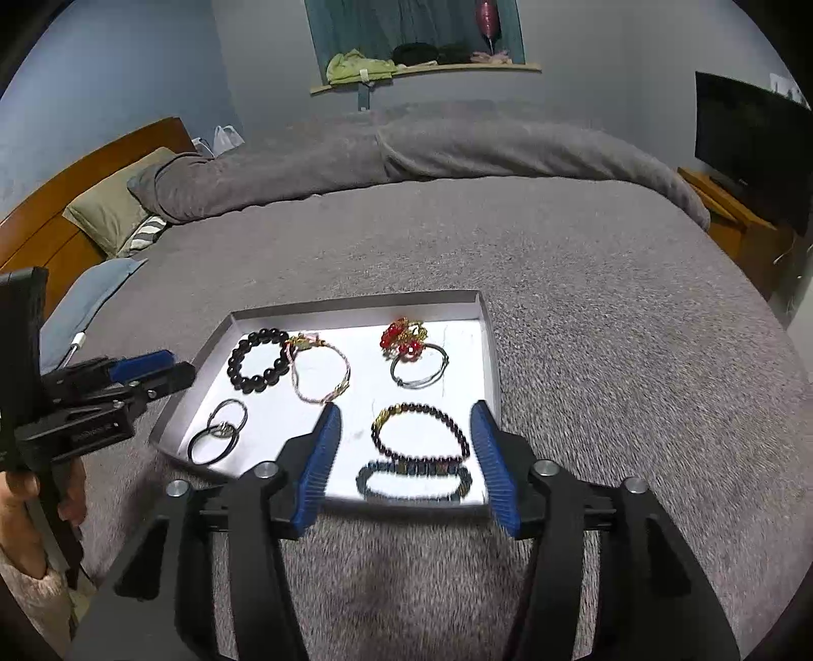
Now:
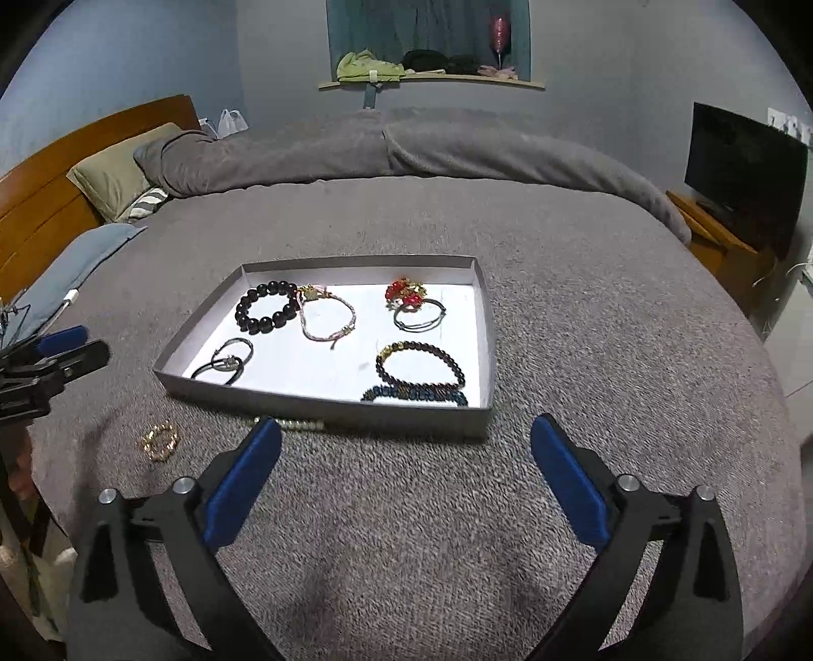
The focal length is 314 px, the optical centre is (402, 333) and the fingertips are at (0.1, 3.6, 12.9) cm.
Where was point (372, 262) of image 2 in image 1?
[367, 302]
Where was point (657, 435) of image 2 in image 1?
[682, 492]
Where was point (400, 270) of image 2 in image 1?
[397, 310]
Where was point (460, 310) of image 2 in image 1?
[465, 356]
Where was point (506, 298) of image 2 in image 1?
[518, 334]
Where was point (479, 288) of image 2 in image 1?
[486, 326]
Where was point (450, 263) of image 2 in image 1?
[452, 298]
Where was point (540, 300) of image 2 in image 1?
[556, 333]
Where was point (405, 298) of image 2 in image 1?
[402, 346]
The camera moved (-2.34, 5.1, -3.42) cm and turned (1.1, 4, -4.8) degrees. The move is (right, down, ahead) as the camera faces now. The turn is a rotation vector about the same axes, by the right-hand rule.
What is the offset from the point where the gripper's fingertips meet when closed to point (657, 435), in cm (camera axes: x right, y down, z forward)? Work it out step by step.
In image 1: (682, 492)
Lens distortion: too large to triangulate
Estimated depth: about 17.9 cm
Right of the camera: about 20.6 cm
Down from the camera: about 8.2 cm
From the fingertips = (right, down, depth) - fingertips = (20.6, 8.2, 17.9) - (0.1, 3.6, 12.9) = (20.5, 4.6, 5.0) cm
Between the fingers? no
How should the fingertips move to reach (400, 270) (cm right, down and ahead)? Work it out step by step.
In image 1: (397, 310)
Lens distortion: small
Corrected for the turn = (397, 310) rotated by (-1.1, -4, 4.8) degrees = (377, 315)
Parallax in y = 315 - 270 = 45 px
Pixels from centre = 315 - 333 = -18 px
Depth = (focal length * move down - pixels from centre * move ahead) / parallax = (314 * 5.1 - (-18) * (-3.42)) / 45 = (1601.4 - 61.56) / 45 = 1539.84 / 45 = 34.2 cm
Right of the camera = (x - centre x) * depth / focal length = (400 - 402) * 34.2 / 314 = -0.2 cm
Down from the camera = (y - centre y) * depth / focal length = (270 - 333) * 34.2 / 314 = -6.9 cm
From the fingertips = (right, down, depth) - fingertips = (-0.2, -6.9, 34.2) - (0.1, 3.6, 12.9) = (-0.3, -10.5, 21.3) cm
Between the fingers? no
